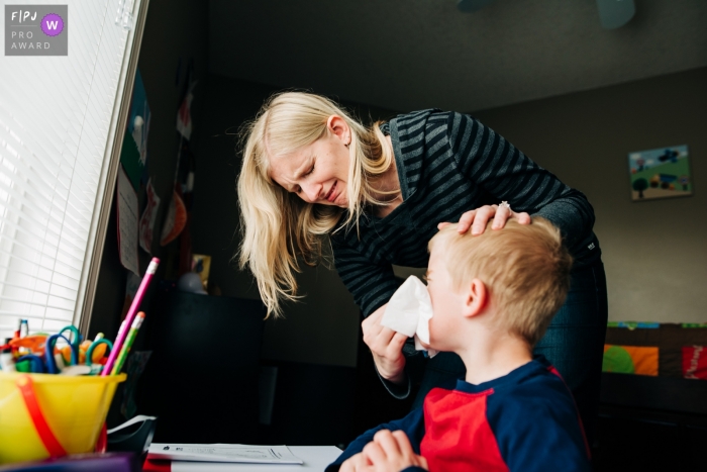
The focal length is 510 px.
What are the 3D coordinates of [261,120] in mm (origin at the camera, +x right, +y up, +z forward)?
(-219, 272, 1212)

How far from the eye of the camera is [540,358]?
740mm

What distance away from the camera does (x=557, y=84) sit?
3.52 metres

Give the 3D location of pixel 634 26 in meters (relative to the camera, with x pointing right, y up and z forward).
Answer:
(1.58, 1.17, 2.87)

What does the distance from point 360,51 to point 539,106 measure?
1424 mm

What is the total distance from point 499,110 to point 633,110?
90 cm

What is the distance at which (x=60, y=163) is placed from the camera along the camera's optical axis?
2.95ft

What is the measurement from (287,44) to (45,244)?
260 cm

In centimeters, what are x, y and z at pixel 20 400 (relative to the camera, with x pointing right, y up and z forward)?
(-26, -13, 41)

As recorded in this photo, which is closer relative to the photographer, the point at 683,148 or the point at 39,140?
the point at 39,140

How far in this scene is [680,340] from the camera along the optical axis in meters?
2.54

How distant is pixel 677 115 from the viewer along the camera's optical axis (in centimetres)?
326

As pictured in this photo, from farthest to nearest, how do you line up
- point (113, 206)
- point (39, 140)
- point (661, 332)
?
point (661, 332) → point (113, 206) → point (39, 140)

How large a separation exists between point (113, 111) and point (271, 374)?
2.07 metres

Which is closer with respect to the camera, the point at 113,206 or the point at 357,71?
the point at 113,206

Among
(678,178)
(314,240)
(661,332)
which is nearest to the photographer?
(314,240)

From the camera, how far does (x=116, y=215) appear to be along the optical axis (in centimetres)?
115

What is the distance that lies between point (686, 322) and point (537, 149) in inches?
58.0

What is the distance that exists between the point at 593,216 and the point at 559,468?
64cm

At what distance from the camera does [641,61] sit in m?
3.20

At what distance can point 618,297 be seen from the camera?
3246mm

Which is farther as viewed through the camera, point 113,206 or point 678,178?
point 678,178

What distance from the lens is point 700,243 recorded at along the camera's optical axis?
3076 millimetres
